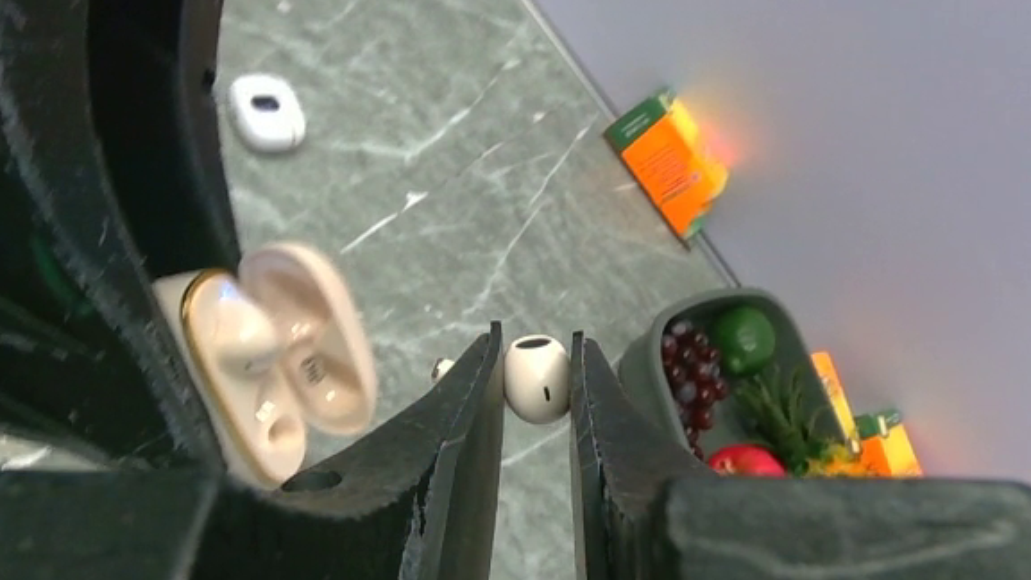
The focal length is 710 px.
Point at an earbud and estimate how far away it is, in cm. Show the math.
Location: (537, 367)
Edge pixels: (536, 335), (536, 423)
Size in pixels = 423 - 335 = 88 px
True size: about 1.8 cm
Distance = focal length * true size / size in pixels = 710 * 1.8 / 88 = 14.5 cm
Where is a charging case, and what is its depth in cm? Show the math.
Location: (280, 357)
Edge pixels: (201, 390), (361, 323)
Size in pixels = sqrt((361 - 201)^2 + (390 - 323)^2) = 173 px
True size: about 3.7 cm
Distance = focal length * true size / size in pixels = 710 * 3.7 / 173 = 15.2 cm
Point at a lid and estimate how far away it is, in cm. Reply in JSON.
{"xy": [290, 278], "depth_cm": 16.0}
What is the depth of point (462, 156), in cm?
60.3
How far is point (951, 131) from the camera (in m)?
0.650
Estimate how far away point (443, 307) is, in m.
0.527
